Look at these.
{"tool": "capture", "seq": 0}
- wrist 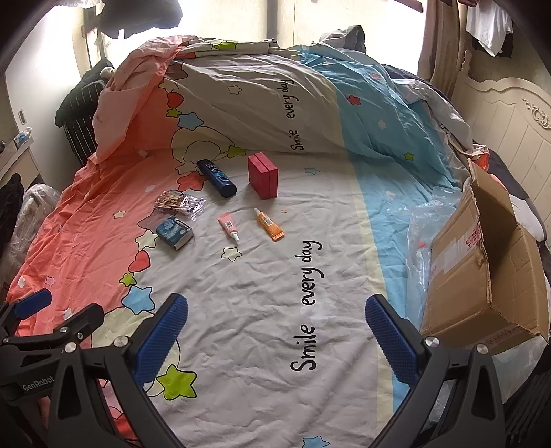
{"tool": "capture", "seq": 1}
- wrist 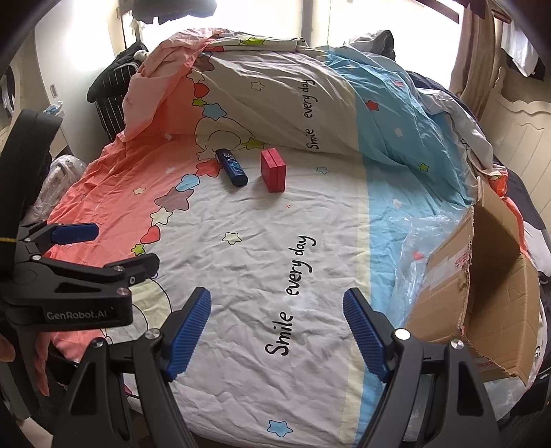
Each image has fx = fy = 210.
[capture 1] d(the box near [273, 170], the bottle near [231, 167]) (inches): 4.3
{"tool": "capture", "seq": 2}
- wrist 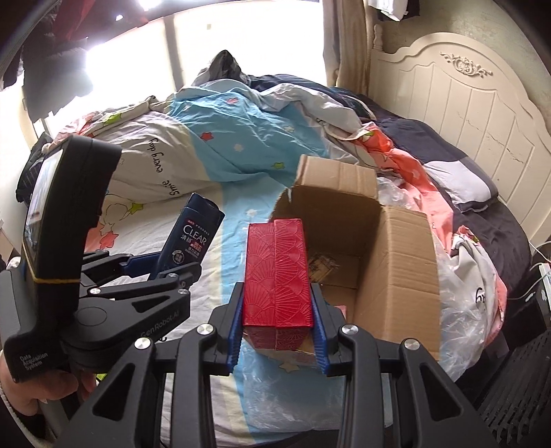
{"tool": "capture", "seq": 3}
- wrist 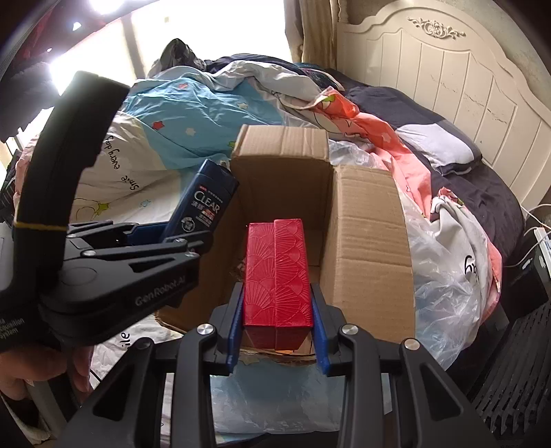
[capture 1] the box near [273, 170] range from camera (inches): 15.8
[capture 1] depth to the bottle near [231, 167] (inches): 17.8
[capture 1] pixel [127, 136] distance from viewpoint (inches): 19.6
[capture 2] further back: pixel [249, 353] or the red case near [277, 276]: pixel [249, 353]
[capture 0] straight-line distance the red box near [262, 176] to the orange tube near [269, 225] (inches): 3.6
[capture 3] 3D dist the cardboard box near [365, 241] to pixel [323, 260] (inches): 4.8
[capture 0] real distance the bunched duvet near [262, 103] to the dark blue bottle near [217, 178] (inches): 8.5
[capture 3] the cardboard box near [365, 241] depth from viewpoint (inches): 7.7
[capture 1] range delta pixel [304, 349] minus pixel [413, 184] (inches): -7.9
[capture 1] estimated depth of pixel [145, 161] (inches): 20.1
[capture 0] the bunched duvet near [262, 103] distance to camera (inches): 17.1
